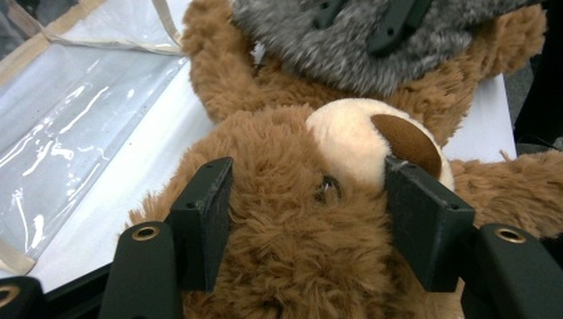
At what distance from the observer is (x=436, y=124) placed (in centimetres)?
16.2

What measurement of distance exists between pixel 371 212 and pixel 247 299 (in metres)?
0.046

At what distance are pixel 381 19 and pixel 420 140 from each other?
74 mm

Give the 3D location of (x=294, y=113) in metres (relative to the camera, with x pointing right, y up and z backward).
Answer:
(0.005, 0.020, -0.123)

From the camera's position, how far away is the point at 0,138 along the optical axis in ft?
0.891

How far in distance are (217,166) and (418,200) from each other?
6.1 centimetres

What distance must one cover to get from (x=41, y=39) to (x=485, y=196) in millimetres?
472

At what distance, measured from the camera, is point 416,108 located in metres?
0.162

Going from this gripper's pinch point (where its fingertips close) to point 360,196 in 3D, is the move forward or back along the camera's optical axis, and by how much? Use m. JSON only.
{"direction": "back", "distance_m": 0.021}

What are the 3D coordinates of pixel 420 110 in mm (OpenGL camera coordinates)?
(78, 27, -162)

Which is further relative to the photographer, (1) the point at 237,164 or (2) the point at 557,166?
(2) the point at 557,166

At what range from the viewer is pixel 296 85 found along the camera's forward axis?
0.557ft

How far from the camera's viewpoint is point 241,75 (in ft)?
0.591

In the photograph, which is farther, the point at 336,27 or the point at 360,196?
the point at 336,27

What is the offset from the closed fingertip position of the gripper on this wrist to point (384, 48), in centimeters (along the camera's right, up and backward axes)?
(3.9, 6.0, -2.2)

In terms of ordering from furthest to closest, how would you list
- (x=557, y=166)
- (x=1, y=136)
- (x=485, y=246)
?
1. (x=1, y=136)
2. (x=557, y=166)
3. (x=485, y=246)

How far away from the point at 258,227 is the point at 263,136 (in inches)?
1.47

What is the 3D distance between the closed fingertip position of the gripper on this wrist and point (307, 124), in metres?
0.022

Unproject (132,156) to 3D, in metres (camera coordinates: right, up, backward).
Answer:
(-0.128, 0.003, -0.246)

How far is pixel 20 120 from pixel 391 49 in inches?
13.58

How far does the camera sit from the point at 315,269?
8.1 cm

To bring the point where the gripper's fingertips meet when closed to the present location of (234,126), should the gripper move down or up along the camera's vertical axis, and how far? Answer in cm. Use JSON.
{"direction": "up", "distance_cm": 2.1}

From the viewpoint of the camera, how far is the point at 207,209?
0.072m

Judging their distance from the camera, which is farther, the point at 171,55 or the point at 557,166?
the point at 171,55

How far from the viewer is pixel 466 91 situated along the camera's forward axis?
0.553ft

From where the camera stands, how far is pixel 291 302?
80 millimetres

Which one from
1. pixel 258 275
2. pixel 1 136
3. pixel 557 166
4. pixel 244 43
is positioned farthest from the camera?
pixel 1 136
